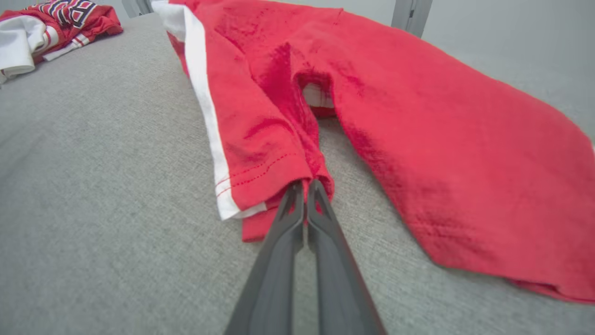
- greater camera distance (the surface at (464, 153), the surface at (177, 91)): the surface at (177, 91)
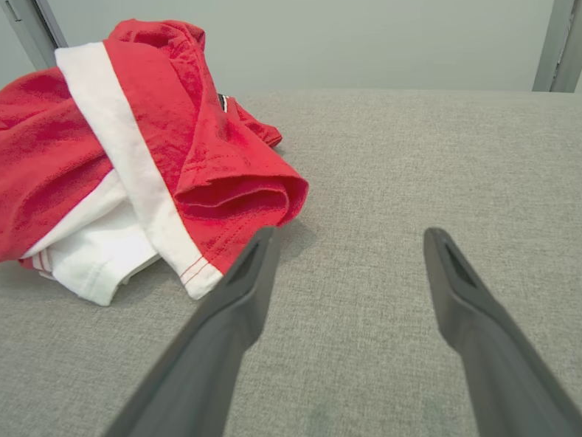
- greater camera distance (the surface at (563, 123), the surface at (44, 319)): the surface at (563, 123)
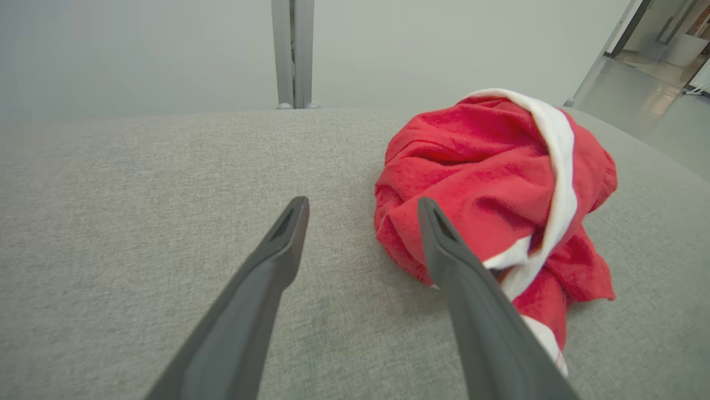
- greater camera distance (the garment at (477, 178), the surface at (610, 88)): the surface at (610, 88)
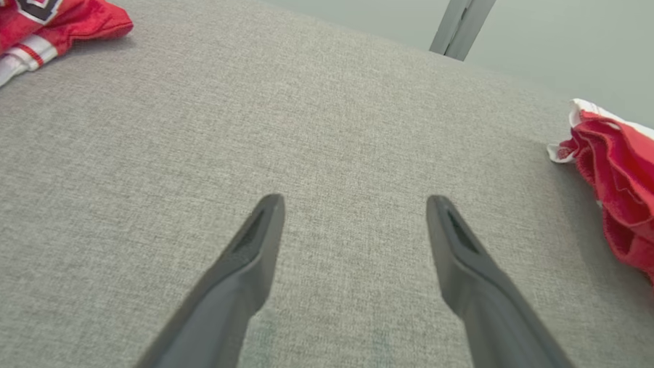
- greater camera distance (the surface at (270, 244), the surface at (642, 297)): the surface at (642, 297)
